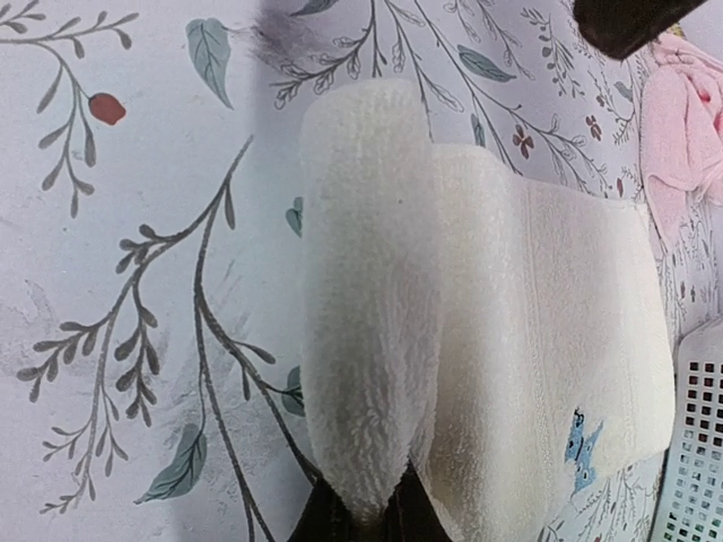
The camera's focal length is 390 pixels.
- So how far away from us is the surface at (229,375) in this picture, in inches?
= 3.4
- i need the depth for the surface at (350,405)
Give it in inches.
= 2.7
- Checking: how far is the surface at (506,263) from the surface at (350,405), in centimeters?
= 8.4
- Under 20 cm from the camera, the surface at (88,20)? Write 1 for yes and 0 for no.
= 1
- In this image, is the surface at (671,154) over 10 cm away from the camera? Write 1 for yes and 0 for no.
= 1
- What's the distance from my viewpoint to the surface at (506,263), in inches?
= 5.1
